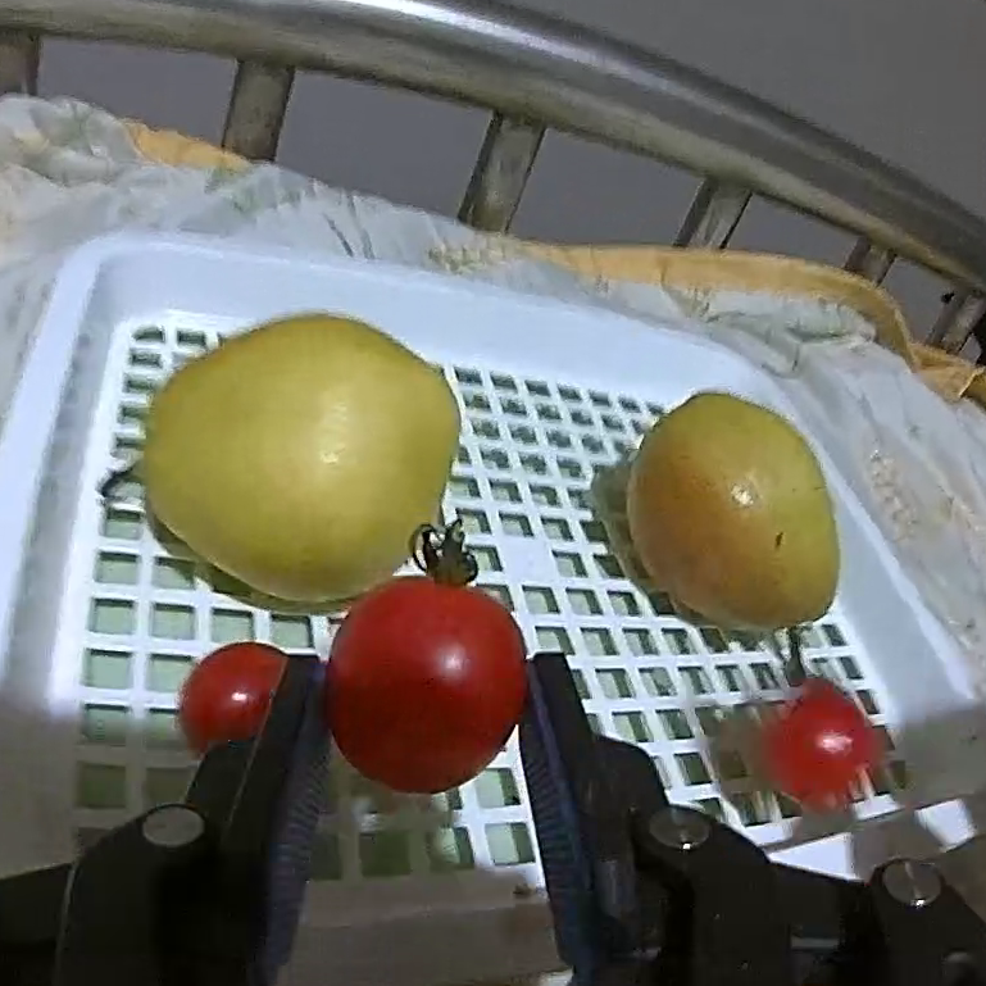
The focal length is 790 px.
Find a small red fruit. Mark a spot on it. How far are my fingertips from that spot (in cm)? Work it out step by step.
Where the fingertips would meet: at (419, 680), depth ≈ 13.1 cm
Small red fruit: at (430, 658), depth ≈ 10.6 cm
Forward = object depth - fingertip depth = 10.6 - 13.1 = -2.5 cm
Right of the fingertips ≈ 0.2 cm
Down from the fingertips ≈ -1.0 cm
Distance = sqrt(forward^2 + right^2 + down^2) = sqrt((-2.5)^2 + 0.2^2 + (-1.0)^2) = 2.7 cm
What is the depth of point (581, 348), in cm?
33.9
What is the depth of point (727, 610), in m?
0.23
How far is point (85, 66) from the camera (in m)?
1.17
